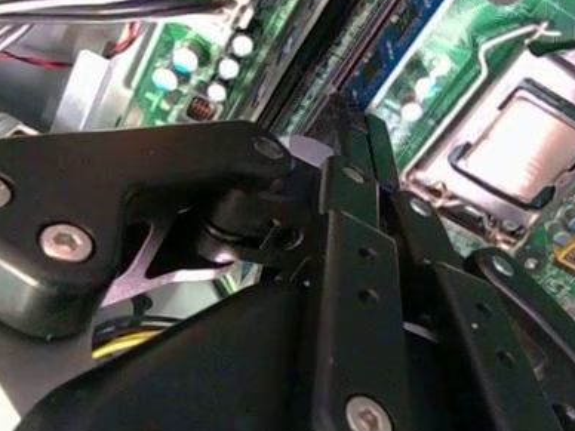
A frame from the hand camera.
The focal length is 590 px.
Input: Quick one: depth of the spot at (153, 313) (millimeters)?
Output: approx. 269mm
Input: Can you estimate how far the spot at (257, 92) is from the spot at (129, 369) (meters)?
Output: approx. 0.120m
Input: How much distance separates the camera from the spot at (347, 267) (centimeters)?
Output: approx. 9.2cm
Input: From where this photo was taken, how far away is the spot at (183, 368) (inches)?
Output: approx. 2.8in
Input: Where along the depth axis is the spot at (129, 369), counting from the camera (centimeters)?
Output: approx. 6.9cm
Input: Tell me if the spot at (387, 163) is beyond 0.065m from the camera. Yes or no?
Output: yes
